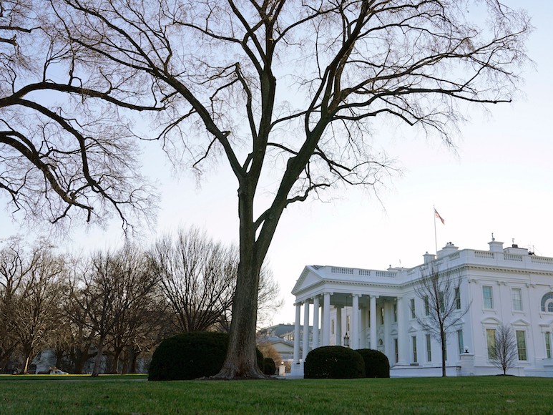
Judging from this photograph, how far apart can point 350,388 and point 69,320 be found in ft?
131

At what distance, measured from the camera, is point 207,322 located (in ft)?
120

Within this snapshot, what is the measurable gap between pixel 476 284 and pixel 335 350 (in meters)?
24.7

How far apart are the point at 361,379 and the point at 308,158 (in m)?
6.43

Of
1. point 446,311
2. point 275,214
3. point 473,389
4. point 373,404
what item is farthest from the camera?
point 446,311

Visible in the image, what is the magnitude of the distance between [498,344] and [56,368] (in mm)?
40814

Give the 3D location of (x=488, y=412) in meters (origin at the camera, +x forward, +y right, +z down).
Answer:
(5.11, 2.13, 2.06)

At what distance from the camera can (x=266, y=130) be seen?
14.5 meters

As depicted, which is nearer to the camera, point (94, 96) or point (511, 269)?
point (94, 96)

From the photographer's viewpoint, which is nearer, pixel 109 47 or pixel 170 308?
pixel 109 47

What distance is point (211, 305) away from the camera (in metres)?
36.9

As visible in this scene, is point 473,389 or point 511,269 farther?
point 511,269

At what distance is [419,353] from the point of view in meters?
43.8

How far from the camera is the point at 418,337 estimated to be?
44.5 metres

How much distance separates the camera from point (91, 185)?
619 inches

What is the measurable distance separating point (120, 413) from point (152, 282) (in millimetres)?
34585

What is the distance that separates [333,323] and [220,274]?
1566 inches

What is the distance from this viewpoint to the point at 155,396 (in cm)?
664

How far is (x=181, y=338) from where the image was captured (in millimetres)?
16153

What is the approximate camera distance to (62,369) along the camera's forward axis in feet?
212

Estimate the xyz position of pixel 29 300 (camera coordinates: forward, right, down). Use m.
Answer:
(42.10, -18.91, 7.13)

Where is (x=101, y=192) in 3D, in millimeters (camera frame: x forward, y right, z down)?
(15878, -5096, -453)

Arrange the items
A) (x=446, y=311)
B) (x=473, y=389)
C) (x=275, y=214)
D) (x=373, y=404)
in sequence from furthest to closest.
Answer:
(x=446, y=311)
(x=275, y=214)
(x=473, y=389)
(x=373, y=404)
